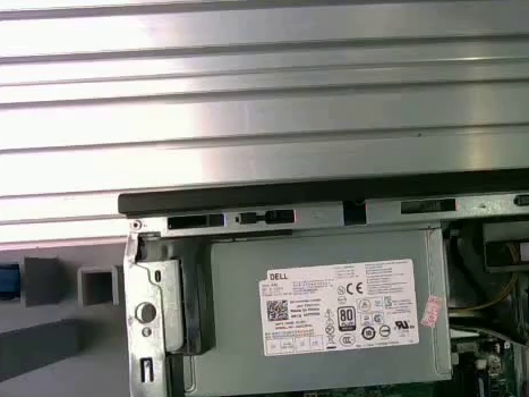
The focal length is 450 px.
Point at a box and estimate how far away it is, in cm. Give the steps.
Pixel: (316, 315)
Endpoints: (215, 317), (444, 301)
Size in pixels = sqrt((444 - 215)^2 + (317 - 301)^2) = 230 px
Physical size: about 11.4 cm
Depth = focal length * physical size / size in pixels = 450 * 11.4 / 230 = 22.3 cm
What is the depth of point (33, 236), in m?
0.376
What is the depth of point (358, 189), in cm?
21.3
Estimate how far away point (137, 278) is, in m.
0.208
